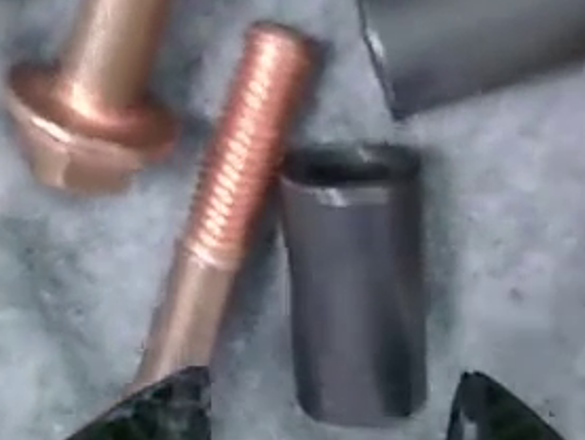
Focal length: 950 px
**Question:** Quick one: depth of the point at column 453, row 261? Use metres. Format: JSON
**Answer:** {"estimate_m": 0.136}

**Question:** What's the straight distance from the point at column 453, row 261 over to the point at column 45, row 280? Use metres. Format: JSON
**Answer:** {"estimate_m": 0.058}

**Question:** The point at column 119, row 434 or the point at column 161, row 362, which one's closer? Format: JSON
**Answer:** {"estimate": "point at column 119, row 434"}

**Question:** Give me the range from the camera to the point at column 45, row 280. Use metres. Format: JSON
**Answer:** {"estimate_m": 0.135}

**Question:** From the point at column 349, row 140, how far is the point at column 131, row 261? Use metres. Format: JSON
**Answer:** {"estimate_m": 0.035}

